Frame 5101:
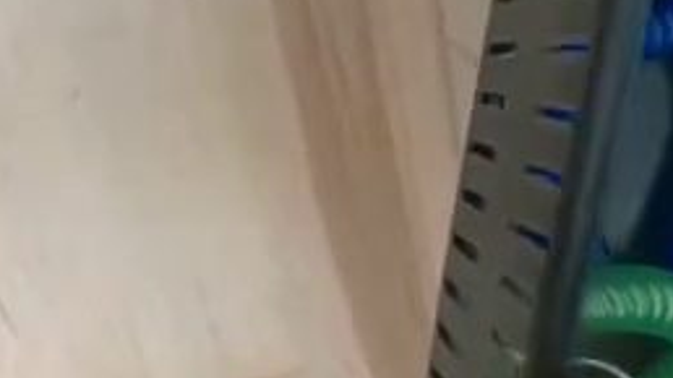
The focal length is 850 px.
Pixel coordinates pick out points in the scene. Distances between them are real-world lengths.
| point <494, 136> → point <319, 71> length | 14.2 cm |
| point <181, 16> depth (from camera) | 25.4 cm |
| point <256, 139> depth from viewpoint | 26.6 cm |
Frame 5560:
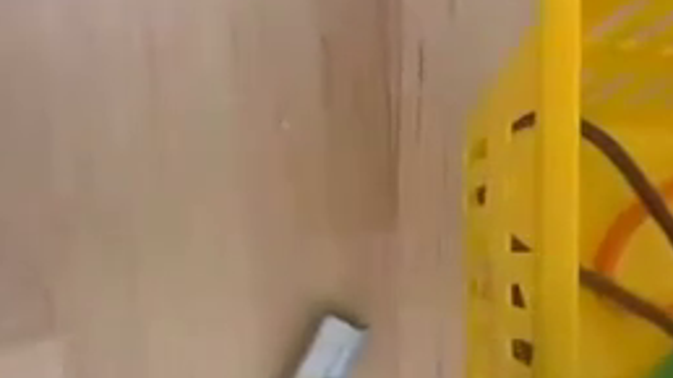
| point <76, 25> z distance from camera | 21.7 cm |
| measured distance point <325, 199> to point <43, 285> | 7.5 cm |
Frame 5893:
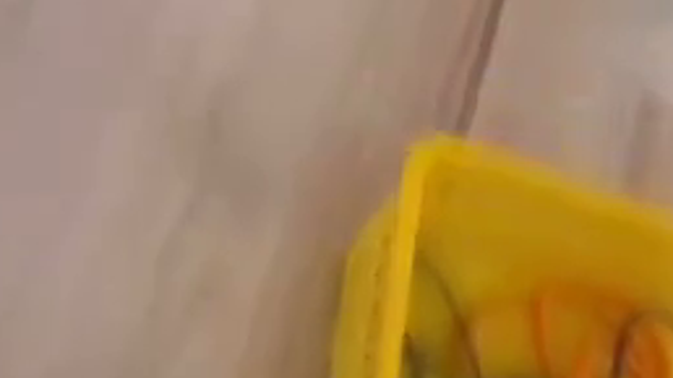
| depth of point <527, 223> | 23.1 cm |
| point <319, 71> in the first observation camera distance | 26.7 cm |
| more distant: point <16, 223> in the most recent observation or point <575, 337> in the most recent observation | point <575, 337> in the most recent observation |
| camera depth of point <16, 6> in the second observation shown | 21.2 cm |
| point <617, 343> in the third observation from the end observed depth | 15.4 cm |
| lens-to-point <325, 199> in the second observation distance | 24.2 cm |
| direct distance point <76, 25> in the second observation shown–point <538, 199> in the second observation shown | 15.5 cm |
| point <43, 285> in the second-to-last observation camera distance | 22.0 cm |
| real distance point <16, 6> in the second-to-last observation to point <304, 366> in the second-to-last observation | 11.4 cm |
